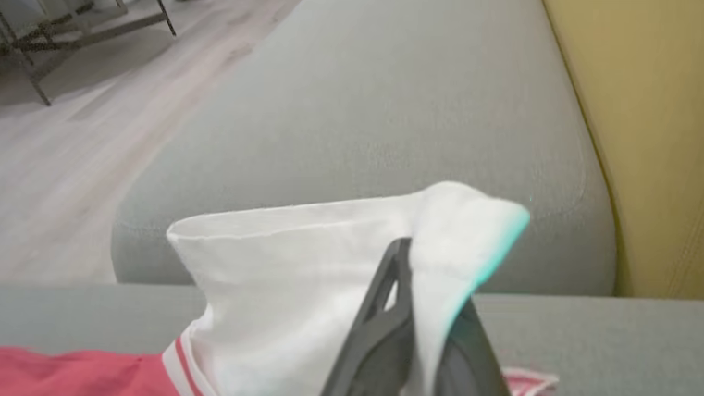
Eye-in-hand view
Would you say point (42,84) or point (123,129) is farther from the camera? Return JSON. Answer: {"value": "point (42,84)"}
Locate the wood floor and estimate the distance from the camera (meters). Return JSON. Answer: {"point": [4, 197], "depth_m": 1.37}
